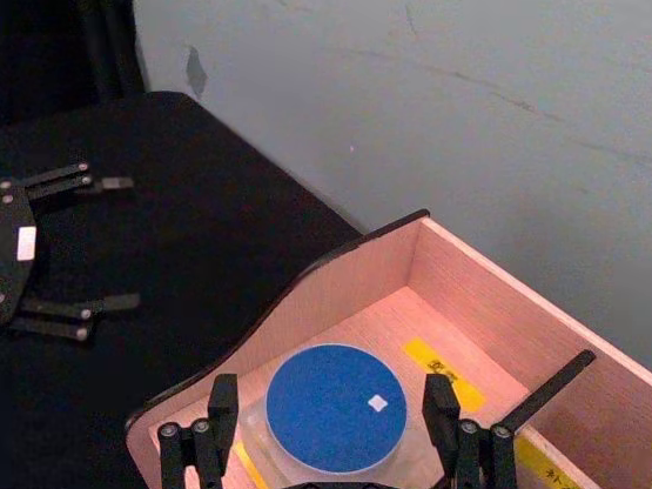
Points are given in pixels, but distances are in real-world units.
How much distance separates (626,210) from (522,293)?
0.095 m

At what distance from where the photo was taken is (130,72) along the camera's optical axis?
31.93 inches

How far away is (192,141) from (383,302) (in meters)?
0.412

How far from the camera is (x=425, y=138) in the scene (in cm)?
36.3

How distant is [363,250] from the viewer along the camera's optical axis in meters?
0.247

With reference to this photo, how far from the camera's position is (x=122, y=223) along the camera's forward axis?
1.522 ft

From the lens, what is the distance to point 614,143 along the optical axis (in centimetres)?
25.6

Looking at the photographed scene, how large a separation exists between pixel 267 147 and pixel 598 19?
1.305ft

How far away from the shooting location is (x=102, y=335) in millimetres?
358

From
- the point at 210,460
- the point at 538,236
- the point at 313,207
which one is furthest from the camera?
the point at 313,207

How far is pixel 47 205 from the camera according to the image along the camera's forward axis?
26.4 cm

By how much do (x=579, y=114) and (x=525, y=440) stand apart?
7.21 inches

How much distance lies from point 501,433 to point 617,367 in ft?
0.313

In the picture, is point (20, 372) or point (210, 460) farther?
point (20, 372)

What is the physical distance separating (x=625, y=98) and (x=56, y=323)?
0.312 metres

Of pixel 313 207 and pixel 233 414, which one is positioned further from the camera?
pixel 313 207

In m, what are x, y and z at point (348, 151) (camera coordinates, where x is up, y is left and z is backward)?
(0.090, -0.021, -0.447)

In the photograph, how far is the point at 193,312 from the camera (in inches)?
15.06

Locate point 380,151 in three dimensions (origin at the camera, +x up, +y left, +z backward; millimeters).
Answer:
(83, -48, -411)

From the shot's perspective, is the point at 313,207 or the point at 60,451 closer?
the point at 60,451

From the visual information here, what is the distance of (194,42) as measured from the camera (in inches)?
24.46

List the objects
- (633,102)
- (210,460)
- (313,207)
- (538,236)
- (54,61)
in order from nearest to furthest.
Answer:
(210,460)
(633,102)
(538,236)
(313,207)
(54,61)

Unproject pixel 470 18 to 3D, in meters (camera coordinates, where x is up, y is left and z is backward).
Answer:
(0.143, -0.091, -0.293)
